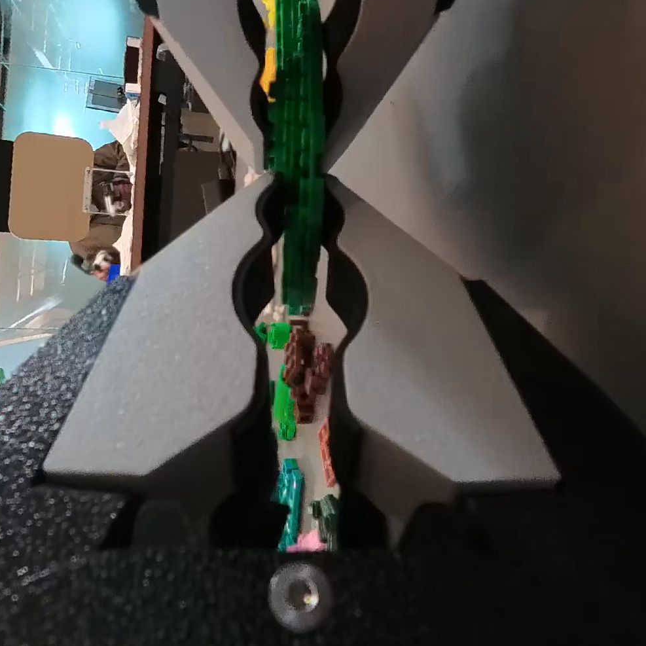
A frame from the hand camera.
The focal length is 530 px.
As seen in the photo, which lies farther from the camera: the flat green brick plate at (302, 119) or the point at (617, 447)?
The flat green brick plate at (302, 119).

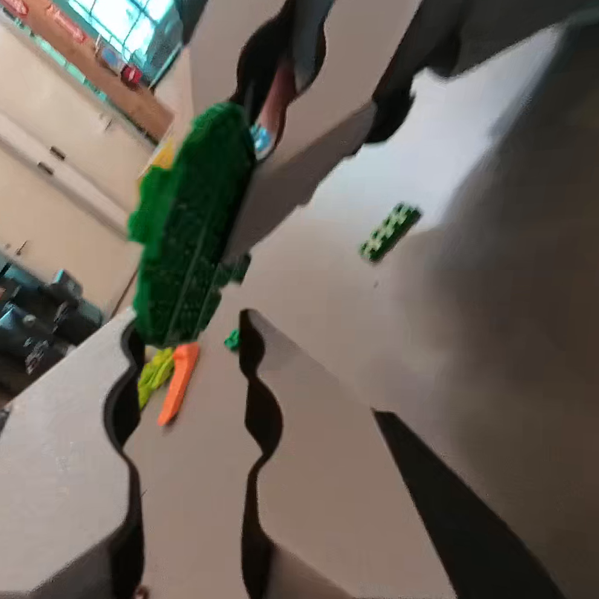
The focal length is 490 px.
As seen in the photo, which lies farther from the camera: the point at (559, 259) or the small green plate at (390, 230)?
The small green plate at (390, 230).

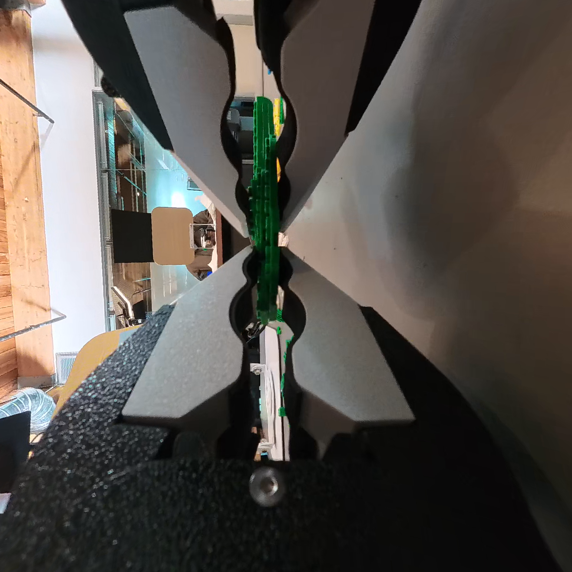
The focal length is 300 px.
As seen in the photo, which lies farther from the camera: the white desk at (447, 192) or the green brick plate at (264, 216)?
The green brick plate.

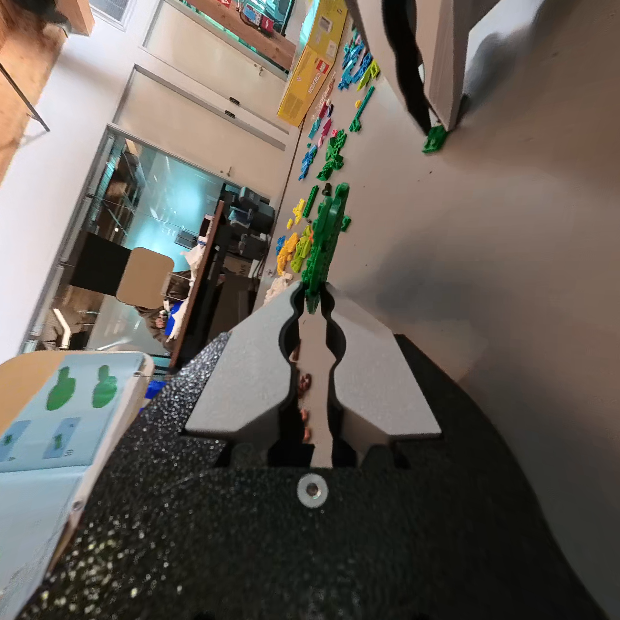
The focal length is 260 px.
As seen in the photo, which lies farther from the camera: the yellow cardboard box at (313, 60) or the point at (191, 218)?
The point at (191, 218).

